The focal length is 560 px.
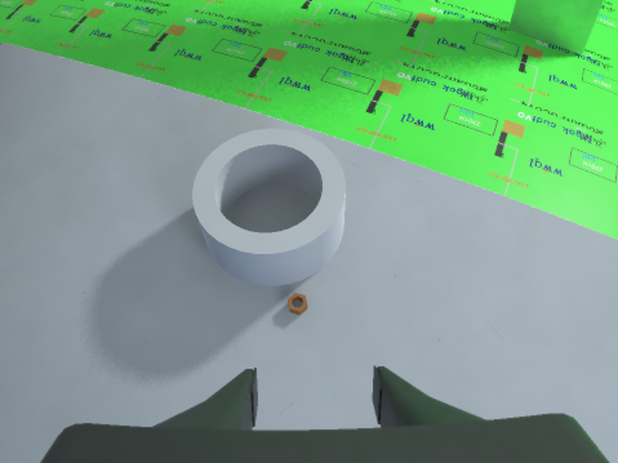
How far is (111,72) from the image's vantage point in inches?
20.70

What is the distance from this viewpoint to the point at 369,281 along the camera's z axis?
399 millimetres

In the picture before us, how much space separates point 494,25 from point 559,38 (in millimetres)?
235

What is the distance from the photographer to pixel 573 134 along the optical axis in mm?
1533

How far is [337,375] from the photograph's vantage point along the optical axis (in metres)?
0.363

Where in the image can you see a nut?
(297, 308)

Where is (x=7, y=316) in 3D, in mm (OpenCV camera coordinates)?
(-237, 67, 389)

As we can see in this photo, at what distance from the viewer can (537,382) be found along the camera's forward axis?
1.162ft

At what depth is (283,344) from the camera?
0.376 metres

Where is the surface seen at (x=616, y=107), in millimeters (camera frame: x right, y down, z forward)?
(1003, -401, 1593)

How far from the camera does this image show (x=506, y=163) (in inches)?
58.27

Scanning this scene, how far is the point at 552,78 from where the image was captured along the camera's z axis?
1.660 meters
